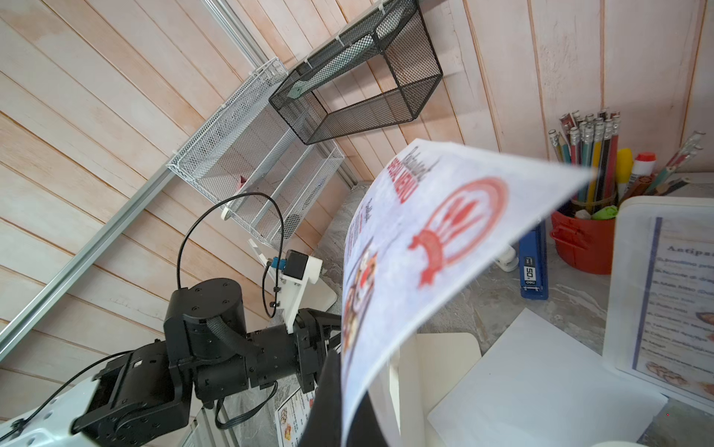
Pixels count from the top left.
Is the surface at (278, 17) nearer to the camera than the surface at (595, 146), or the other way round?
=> The surface at (595, 146).
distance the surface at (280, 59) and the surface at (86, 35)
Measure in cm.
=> 39.0 cm.
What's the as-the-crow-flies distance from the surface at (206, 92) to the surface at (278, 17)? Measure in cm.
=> 24.4 cm.
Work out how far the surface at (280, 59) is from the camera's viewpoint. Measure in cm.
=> 67.0 cm.
